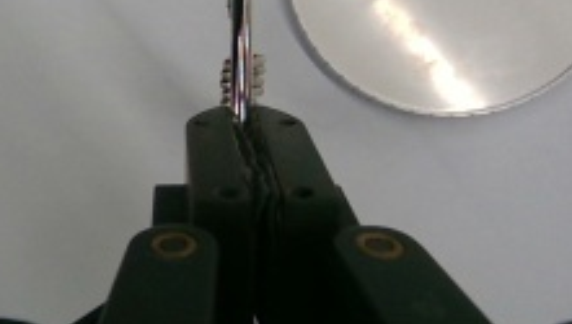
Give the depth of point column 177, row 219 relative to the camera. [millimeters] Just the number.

89

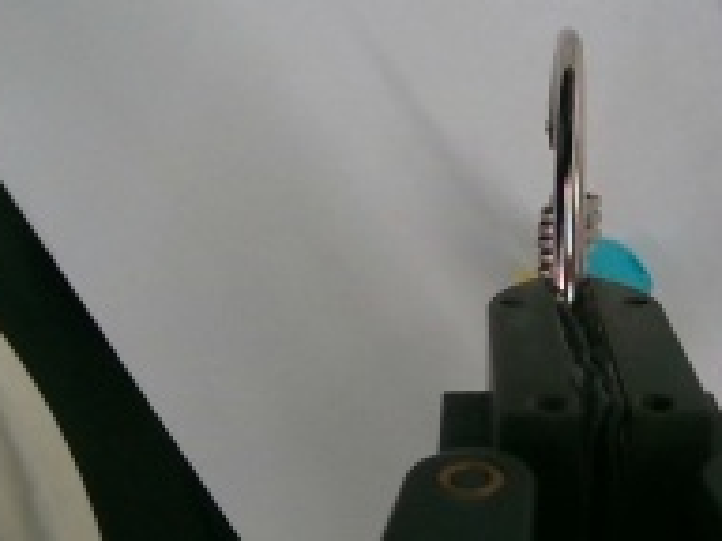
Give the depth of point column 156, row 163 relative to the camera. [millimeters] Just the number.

322

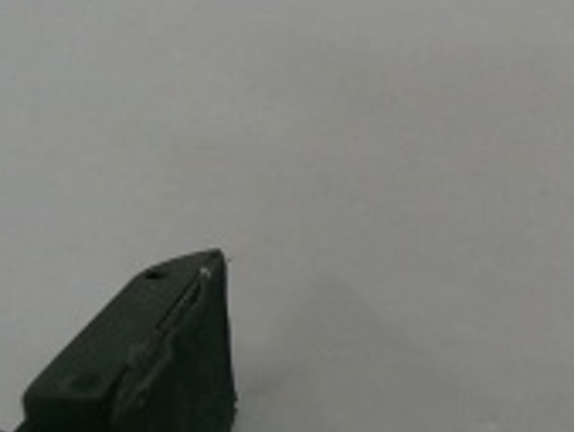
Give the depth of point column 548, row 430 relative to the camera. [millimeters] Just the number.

100

